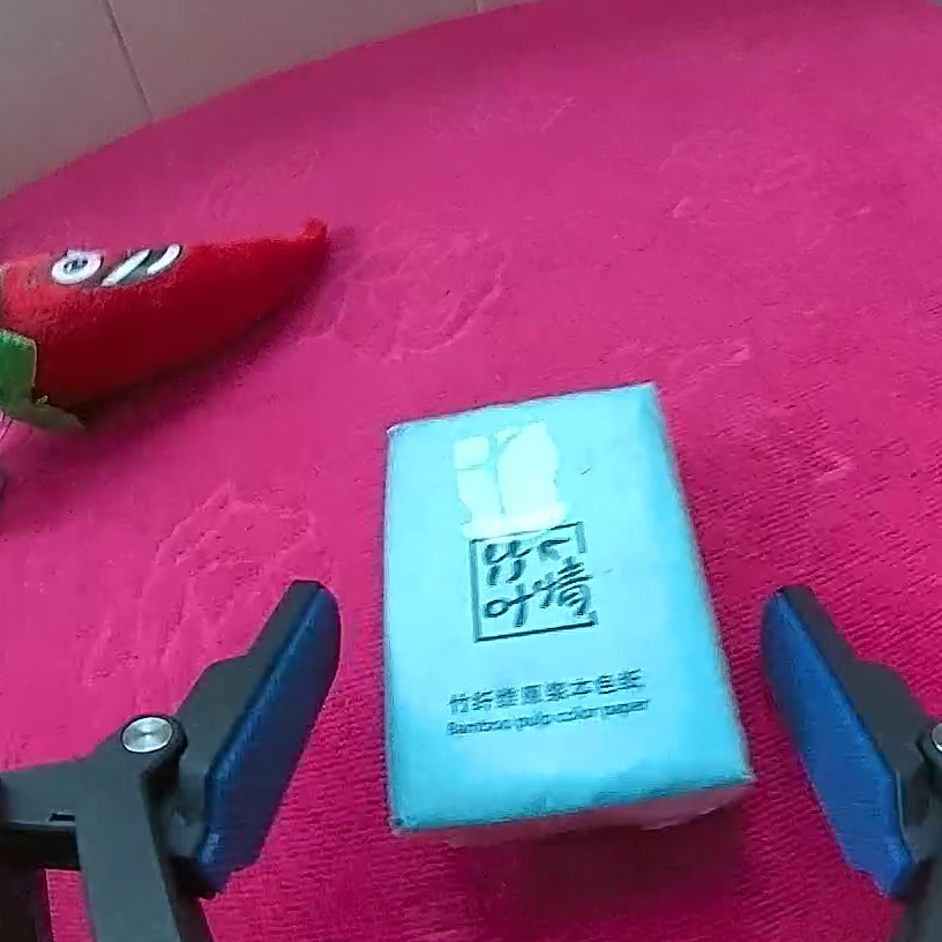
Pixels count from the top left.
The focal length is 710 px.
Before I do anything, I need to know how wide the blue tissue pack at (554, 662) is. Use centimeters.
About 4.8cm, judging by the image.
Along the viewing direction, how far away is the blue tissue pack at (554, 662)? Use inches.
3.7in from the camera.
